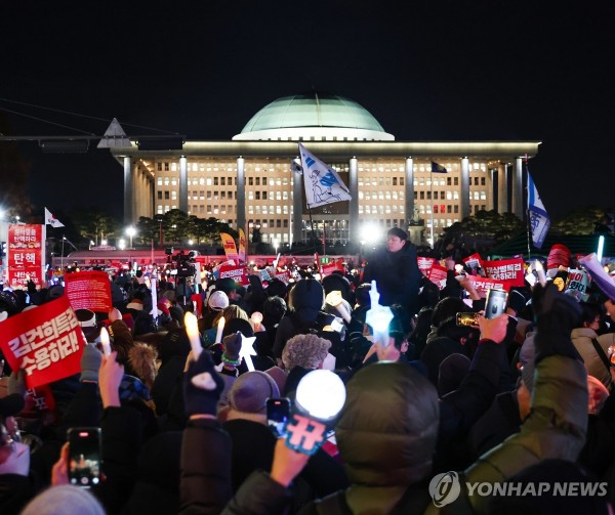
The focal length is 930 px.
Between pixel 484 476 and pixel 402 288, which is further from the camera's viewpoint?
pixel 402 288

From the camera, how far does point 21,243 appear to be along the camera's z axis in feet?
56.7

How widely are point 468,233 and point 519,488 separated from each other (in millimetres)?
76002

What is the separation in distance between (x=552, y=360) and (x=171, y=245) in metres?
74.6

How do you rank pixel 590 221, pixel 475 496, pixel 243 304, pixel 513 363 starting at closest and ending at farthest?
1. pixel 475 496
2. pixel 513 363
3. pixel 243 304
4. pixel 590 221

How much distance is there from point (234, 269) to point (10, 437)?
439 inches

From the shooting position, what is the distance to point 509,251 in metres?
23.0

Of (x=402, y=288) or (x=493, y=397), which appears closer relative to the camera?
(x=493, y=397)

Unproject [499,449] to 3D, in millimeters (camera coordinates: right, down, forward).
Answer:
(490, 491, 2361)

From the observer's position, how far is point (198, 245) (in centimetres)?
7725

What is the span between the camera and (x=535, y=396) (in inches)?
94.1

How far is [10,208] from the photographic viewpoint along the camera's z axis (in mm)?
54281

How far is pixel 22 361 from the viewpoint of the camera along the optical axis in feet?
15.9

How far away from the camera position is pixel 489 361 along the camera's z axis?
3.08m

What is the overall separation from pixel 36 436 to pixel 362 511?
2.55 metres

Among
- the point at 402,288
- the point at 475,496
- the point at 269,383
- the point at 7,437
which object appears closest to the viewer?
the point at 475,496

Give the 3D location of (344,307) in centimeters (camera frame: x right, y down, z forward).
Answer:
(31, 41, 757)

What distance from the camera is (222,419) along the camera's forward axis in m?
3.93

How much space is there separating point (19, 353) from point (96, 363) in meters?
1.12

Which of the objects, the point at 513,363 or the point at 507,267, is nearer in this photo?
the point at 513,363

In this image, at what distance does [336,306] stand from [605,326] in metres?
2.45

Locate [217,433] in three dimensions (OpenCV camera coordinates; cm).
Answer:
(-25, 48, 254)

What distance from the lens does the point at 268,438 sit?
3.46 meters
